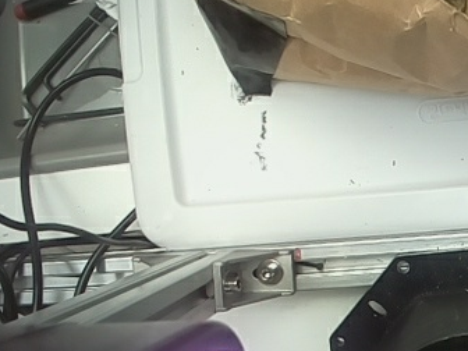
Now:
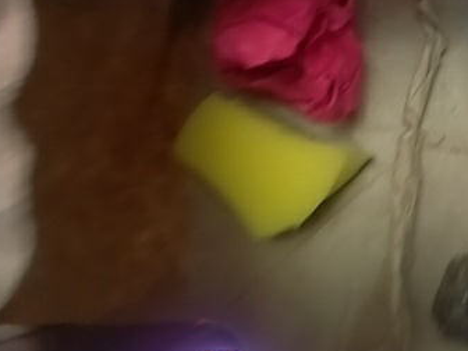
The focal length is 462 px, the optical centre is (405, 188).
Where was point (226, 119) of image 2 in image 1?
out of view
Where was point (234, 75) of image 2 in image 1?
out of view
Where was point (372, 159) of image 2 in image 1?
out of view
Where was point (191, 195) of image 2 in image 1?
out of view
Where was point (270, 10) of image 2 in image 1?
out of view
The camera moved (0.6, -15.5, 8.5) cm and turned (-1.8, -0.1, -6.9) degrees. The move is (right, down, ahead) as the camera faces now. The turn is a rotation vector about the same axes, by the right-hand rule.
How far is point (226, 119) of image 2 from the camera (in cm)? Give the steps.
Same point in image 1: out of view, so can't triangulate
Depth by eye ≈ 16.3 cm
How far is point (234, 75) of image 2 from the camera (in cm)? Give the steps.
Same point in image 1: out of view, so can't triangulate
Depth by eye ≈ 16.3 cm
